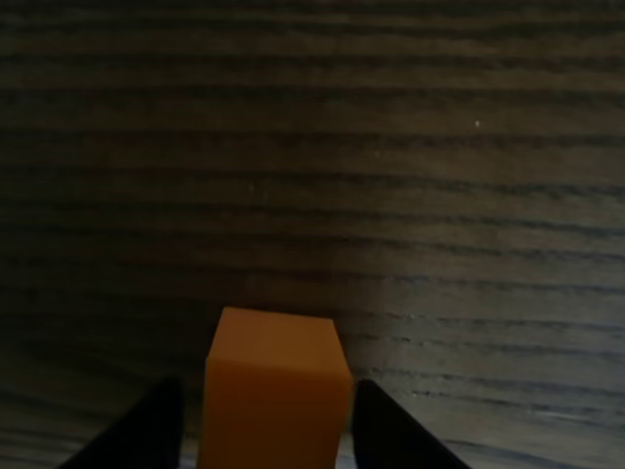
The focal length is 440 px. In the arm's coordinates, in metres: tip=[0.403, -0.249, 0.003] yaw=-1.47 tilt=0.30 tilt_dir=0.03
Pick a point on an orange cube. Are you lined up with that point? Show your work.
Orange cube: pixel (272, 410)
Where the gripper would land: (264, 404)
Gap right in the picture: about 0.002 m
Gap up in the picture: about 0.008 m
Picture right, in the arm's axes = (cos(yaw), sin(yaw)) = (cos(-1.47), sin(-1.47)) = (0.101, -0.995)
Picture up, in the arm's axes = (-sin(yaw), cos(yaw)) = (0.995, 0.101)
Move = gap right * picture right + gap up * picture up = 0.002 * (0.101, -0.995) + 0.008 * (0.995, 0.101) = (0.008, -0.001) m
Goal = tip + move = (0.403, -0.249) + (0.008, -0.001) = (0.411, -0.250) m
Length of the move = sqrt(0.008^2 + (-0.001)^2) = 0.008 m
Lined up (within 0.02 m)? 0.008 < 0.02, so yes
